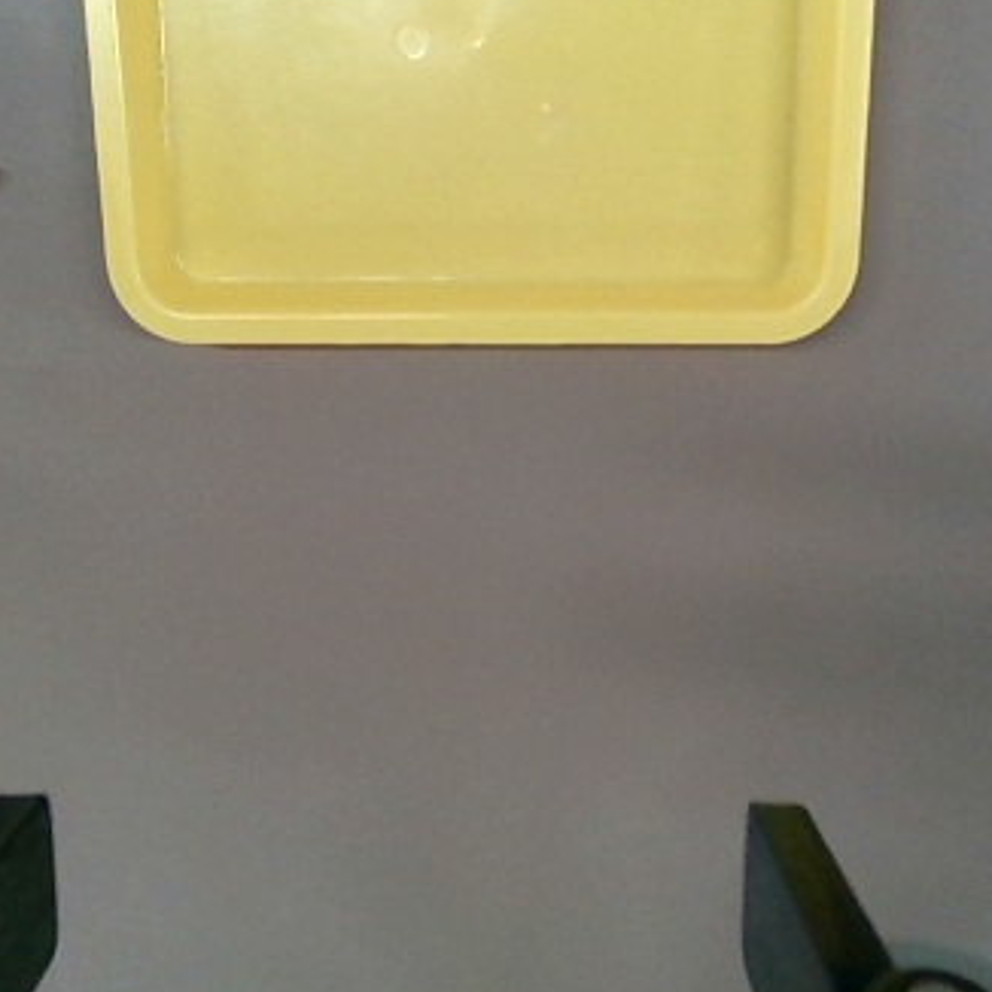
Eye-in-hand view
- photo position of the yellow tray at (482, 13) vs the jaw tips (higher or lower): higher
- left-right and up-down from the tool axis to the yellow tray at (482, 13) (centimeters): 1.2 to the right / 18.9 up
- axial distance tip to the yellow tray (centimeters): 38.3
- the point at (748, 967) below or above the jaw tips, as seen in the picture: below
